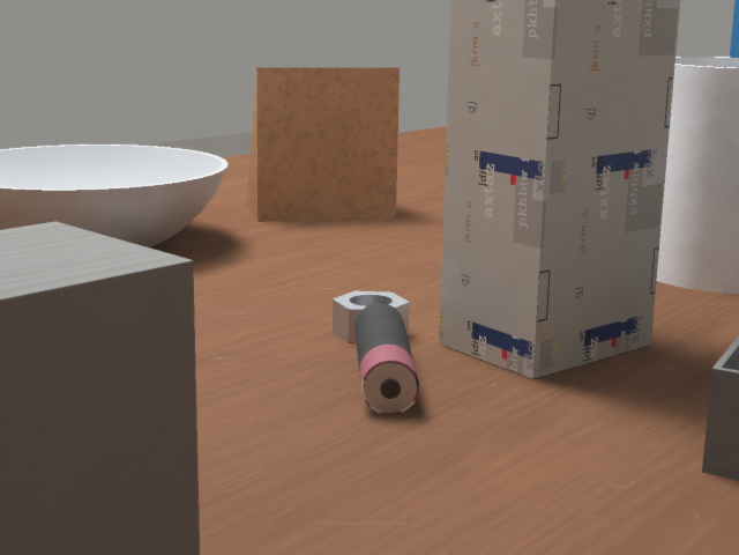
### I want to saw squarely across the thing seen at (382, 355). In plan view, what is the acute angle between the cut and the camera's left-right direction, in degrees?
3

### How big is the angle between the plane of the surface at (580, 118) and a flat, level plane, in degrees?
90

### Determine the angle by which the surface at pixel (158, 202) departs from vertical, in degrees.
27

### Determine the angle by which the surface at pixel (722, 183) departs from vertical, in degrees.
0

